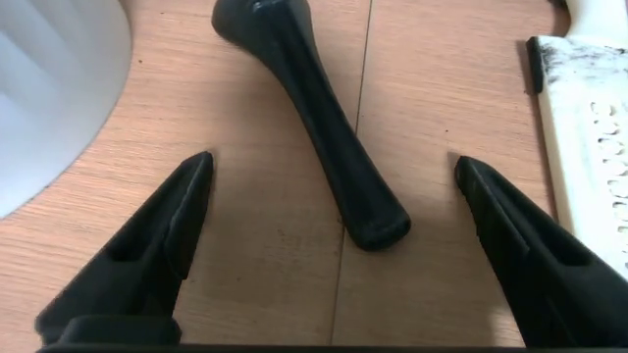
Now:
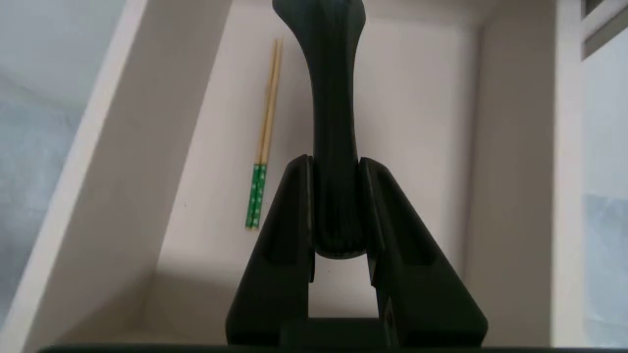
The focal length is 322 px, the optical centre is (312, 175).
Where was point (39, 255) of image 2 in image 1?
out of view
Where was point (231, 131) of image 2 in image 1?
out of view
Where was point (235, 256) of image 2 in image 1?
out of view
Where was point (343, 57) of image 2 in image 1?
moved
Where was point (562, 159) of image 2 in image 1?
out of view
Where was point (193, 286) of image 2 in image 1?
out of view
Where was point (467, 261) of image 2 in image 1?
out of view
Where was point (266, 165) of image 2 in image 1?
out of view
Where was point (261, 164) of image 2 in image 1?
out of view
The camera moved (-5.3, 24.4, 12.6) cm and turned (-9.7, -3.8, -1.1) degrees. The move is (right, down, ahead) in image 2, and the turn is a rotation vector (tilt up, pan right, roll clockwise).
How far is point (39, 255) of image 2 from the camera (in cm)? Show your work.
In image 1: out of view, so can't triangulate
Depth ≈ 21.7 cm
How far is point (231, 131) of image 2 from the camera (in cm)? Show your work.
In image 1: out of view, so can't triangulate
Depth ≈ 38.6 cm
